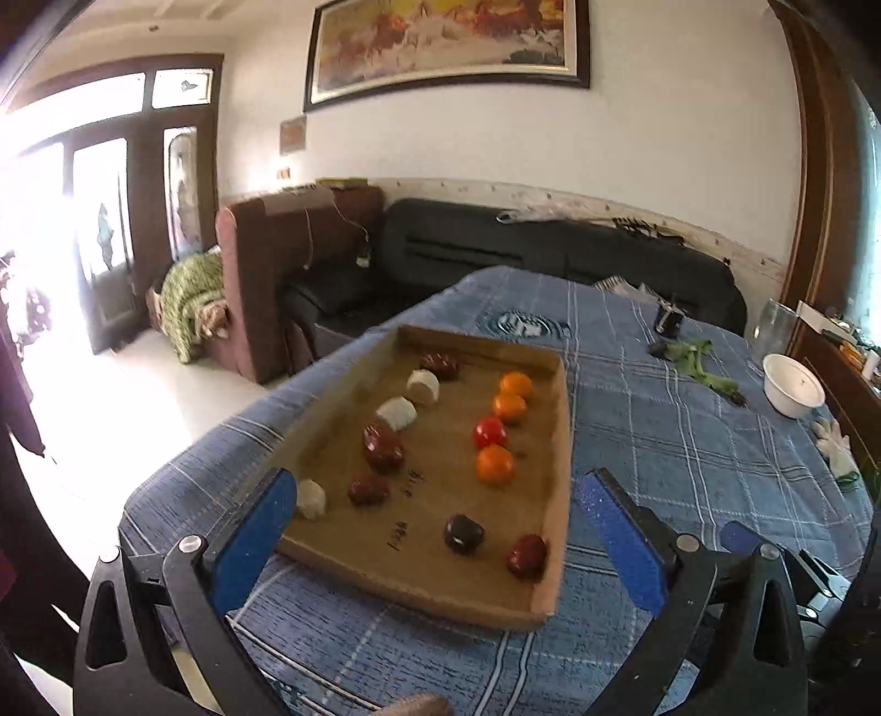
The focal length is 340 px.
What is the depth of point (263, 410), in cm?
30.5
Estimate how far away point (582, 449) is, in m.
0.30
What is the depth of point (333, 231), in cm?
153.6
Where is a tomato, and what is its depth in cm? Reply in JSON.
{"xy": [494, 463], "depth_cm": 24.7}
